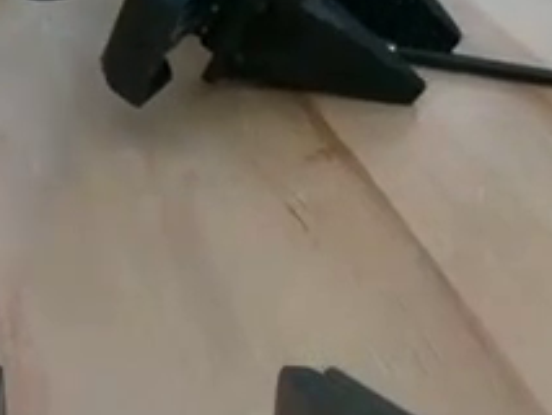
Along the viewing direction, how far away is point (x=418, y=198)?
30.1 centimetres
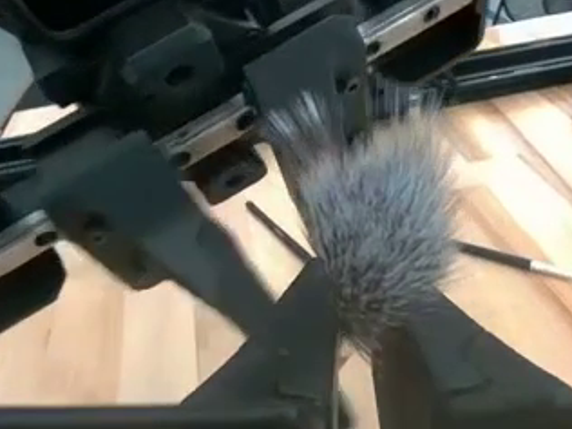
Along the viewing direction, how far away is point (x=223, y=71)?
15.5 centimetres
